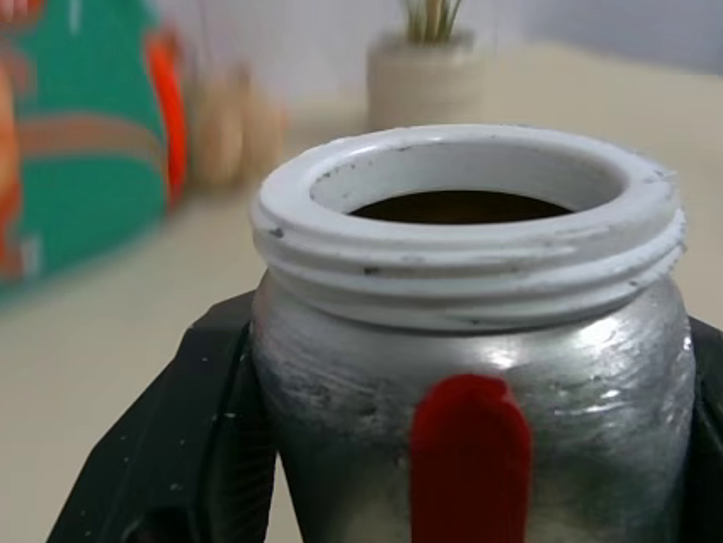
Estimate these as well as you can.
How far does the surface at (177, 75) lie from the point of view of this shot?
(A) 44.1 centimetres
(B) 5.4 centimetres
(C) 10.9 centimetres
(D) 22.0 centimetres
(A) 44.1 centimetres
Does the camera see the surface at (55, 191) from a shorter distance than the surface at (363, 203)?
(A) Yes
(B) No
(B) No
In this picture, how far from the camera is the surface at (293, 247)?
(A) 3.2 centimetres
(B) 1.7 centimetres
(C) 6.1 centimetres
(C) 6.1 centimetres
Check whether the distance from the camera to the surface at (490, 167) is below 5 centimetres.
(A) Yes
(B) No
(B) No
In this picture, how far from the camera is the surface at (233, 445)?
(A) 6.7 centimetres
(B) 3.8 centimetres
(A) 6.7 centimetres
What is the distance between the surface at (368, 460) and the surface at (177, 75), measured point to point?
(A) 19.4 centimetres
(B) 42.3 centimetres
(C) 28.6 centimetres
(B) 42.3 centimetres
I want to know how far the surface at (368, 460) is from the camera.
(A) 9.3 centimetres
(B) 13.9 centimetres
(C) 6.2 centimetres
(C) 6.2 centimetres
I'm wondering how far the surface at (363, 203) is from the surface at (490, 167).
1.6 centimetres
